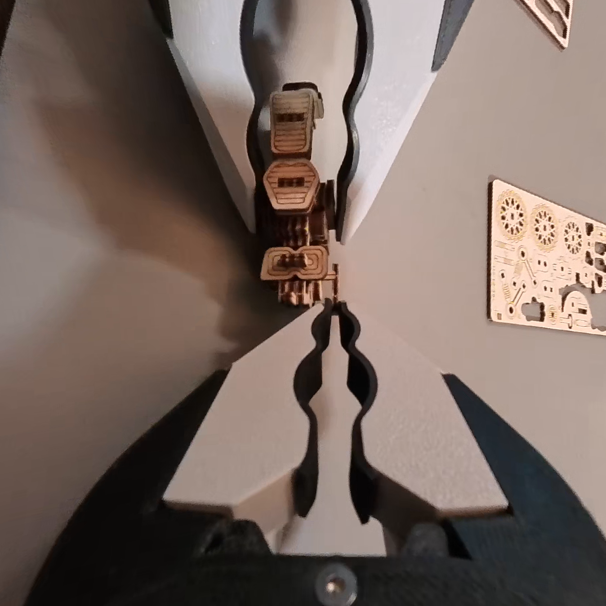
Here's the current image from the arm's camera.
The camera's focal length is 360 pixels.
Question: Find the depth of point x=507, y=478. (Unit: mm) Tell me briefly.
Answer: 62 millimetres from the camera.

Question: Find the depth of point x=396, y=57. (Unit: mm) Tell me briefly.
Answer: 108 millimetres from the camera.

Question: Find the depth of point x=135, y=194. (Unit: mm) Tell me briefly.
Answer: 142 millimetres from the camera.

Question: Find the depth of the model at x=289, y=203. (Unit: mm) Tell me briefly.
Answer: 127 millimetres from the camera.

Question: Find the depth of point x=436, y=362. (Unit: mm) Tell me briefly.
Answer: 193 millimetres from the camera.

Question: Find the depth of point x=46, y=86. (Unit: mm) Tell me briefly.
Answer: 136 millimetres from the camera.

